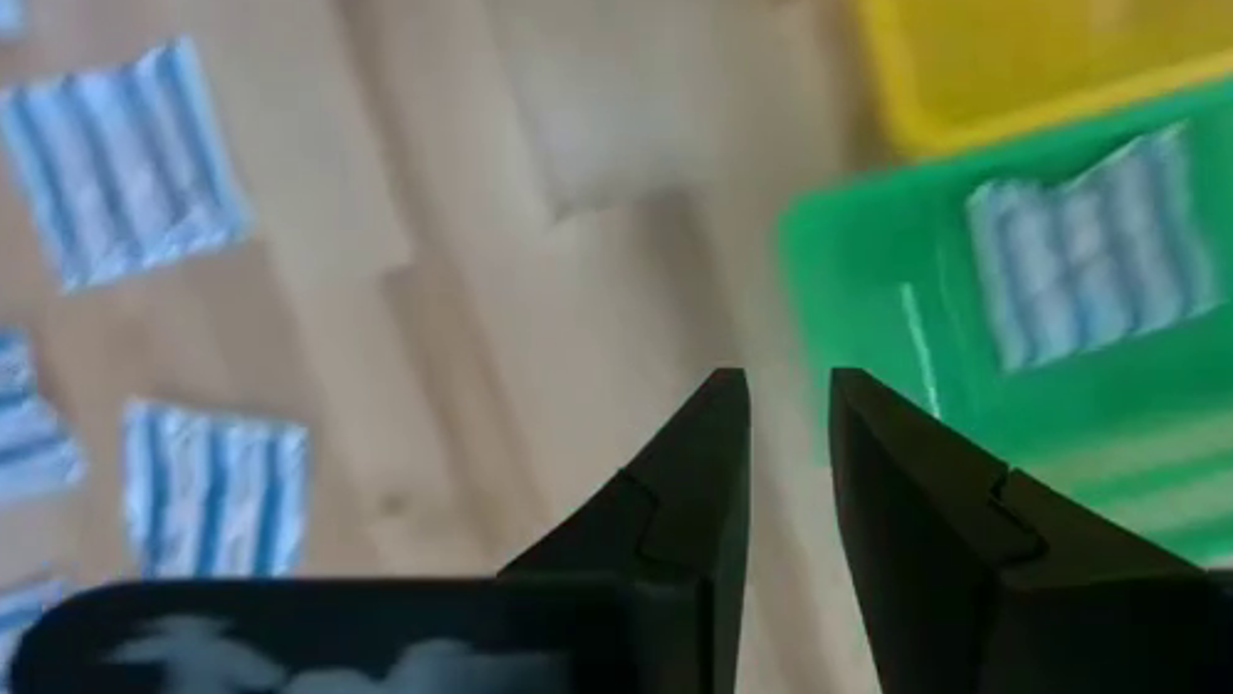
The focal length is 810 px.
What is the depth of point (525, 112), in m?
0.242
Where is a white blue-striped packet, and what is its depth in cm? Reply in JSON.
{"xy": [216, 465], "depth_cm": 25.5}
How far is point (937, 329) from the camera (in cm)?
24.6
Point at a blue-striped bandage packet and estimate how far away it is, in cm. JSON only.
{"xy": [109, 129], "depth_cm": 23.9}
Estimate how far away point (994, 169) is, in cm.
23.4
